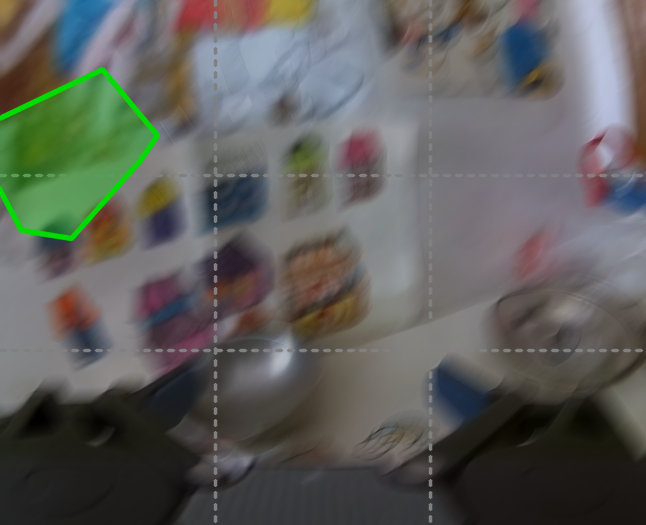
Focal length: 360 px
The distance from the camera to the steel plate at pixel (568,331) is 0.289 m.
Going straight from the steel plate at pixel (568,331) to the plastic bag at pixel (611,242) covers 0.100 m.
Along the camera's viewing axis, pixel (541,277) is 0.342 m out.
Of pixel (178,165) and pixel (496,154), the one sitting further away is pixel (496,154).
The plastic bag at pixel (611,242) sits 0.267 m from the camera.
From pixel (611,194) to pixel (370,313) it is 0.310 m.
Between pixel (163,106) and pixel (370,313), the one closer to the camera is pixel (163,106).
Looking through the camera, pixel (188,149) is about 0.265 m away.
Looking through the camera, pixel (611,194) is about 0.298 m away.
